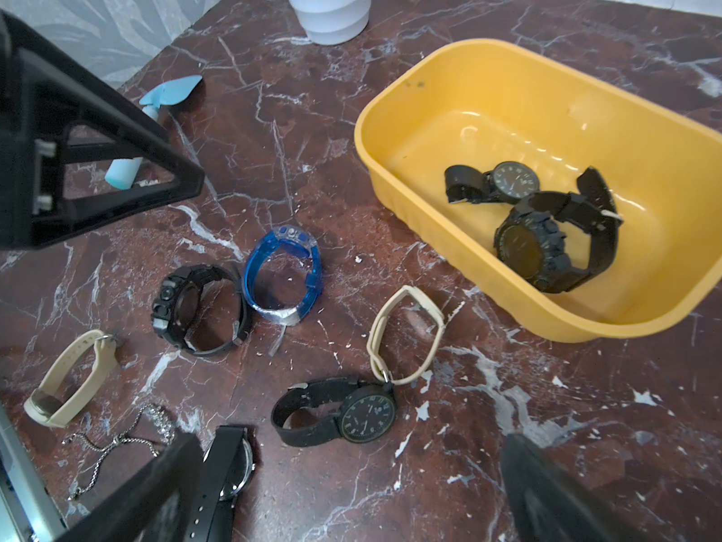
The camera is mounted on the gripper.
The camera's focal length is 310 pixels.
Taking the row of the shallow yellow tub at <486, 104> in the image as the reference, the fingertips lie below it.
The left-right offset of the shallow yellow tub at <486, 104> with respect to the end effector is 13.4 cm right.
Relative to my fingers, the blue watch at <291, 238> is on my left.
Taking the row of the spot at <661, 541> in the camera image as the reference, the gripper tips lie above it.
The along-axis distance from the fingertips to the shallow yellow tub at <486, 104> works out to 27.7 cm.
